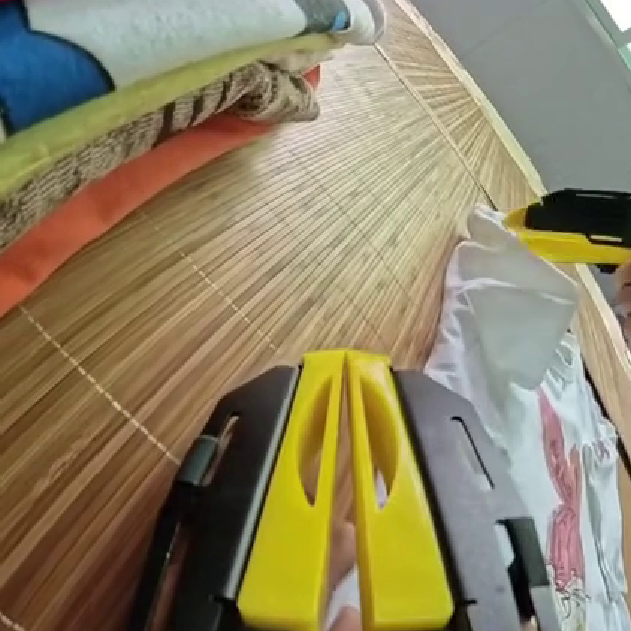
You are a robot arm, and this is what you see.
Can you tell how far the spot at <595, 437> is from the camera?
Approx. 25.1 inches
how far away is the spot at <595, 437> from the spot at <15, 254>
Approx. 32.7 inches
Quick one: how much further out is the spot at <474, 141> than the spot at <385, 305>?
Approx. 22.4 inches
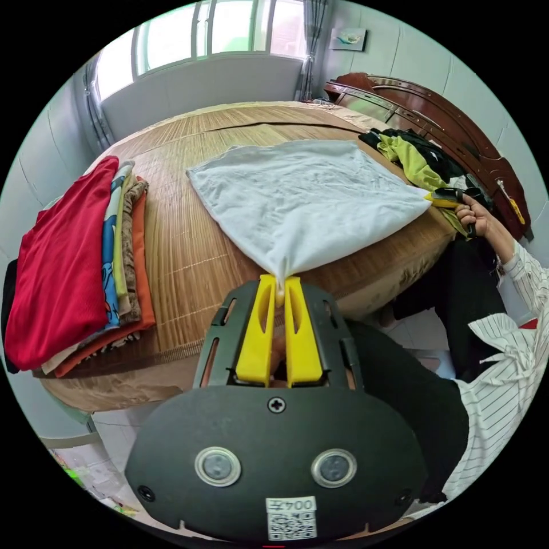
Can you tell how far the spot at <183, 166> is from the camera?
Approx. 15.7 inches
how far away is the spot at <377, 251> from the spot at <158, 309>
Approx. 16.2 inches
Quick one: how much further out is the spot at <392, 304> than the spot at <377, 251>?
Approx. 19.5 inches
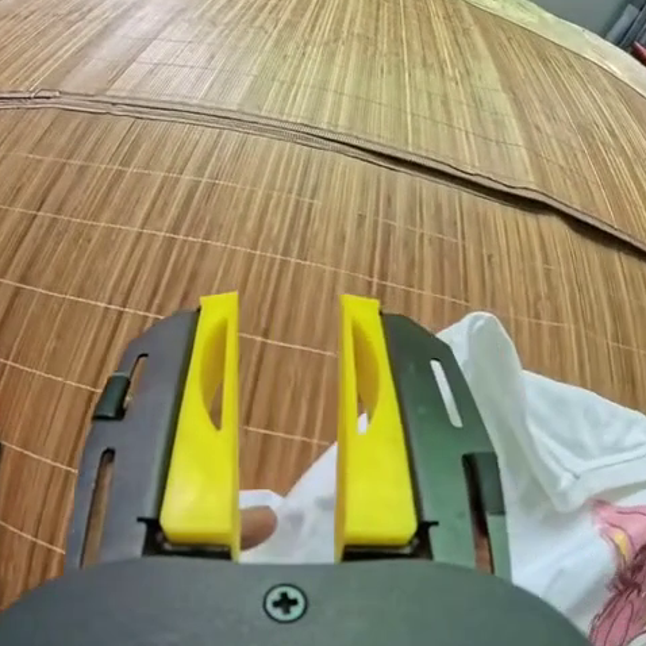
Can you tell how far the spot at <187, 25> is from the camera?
Approx. 19.4 inches
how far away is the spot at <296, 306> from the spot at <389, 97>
Approx. 14.0 inches
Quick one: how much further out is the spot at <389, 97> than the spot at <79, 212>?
Approx. 6.0 inches
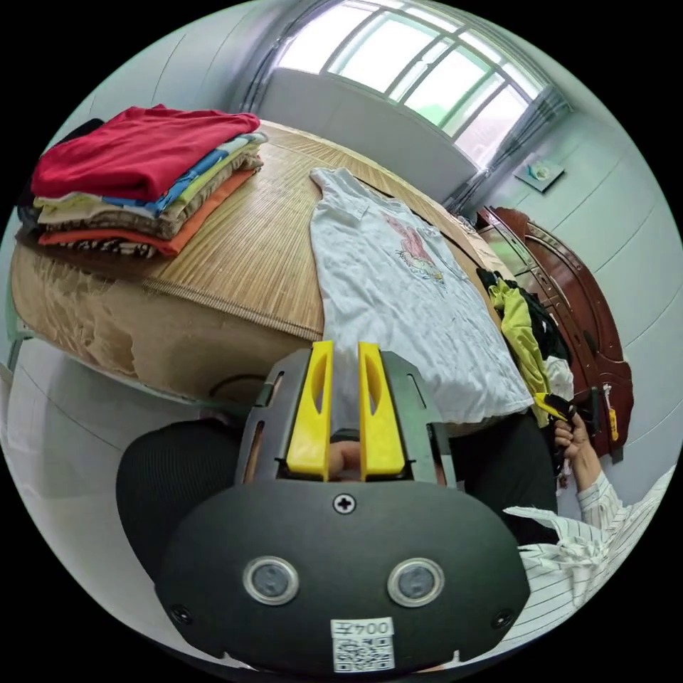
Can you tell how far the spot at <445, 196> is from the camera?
Approx. 83.1 inches
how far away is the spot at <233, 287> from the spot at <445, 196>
Approx. 125.6 inches
